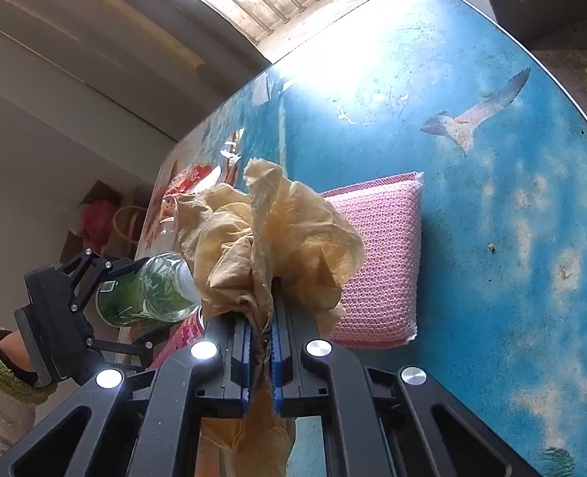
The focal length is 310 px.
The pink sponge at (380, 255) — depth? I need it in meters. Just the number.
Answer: 0.16
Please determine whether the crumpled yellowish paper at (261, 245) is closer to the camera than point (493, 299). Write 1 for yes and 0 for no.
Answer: 1
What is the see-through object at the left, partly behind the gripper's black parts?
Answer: A greenish clear bottle or jar
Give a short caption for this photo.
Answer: Gripper holding crumpled tan material over a blue printed table
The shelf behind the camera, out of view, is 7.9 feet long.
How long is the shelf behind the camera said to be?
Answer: 7.9 feet
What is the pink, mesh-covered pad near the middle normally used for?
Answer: Scrubbing and washing dishes
